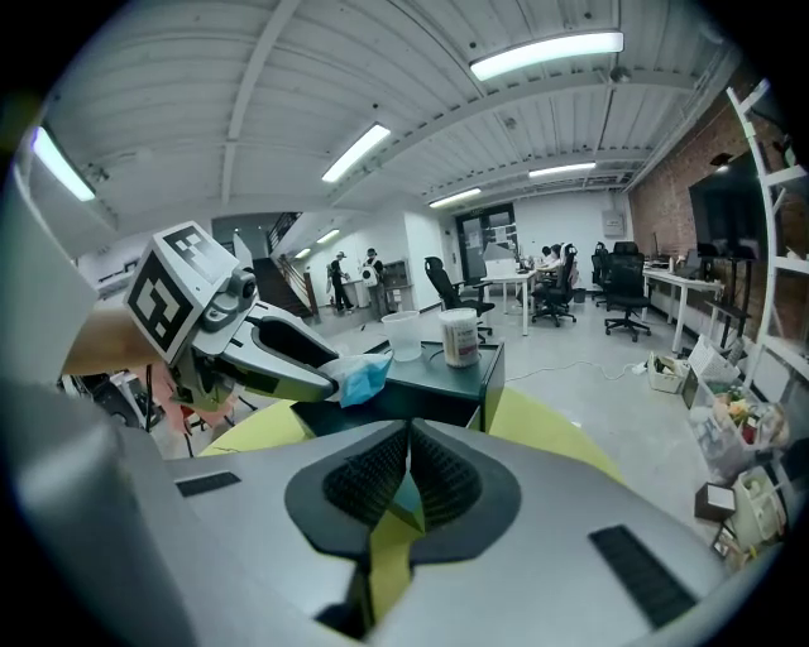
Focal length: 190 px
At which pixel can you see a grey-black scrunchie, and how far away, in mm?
no grey-black scrunchie in view
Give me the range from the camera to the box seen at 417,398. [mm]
257 millimetres
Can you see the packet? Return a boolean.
true
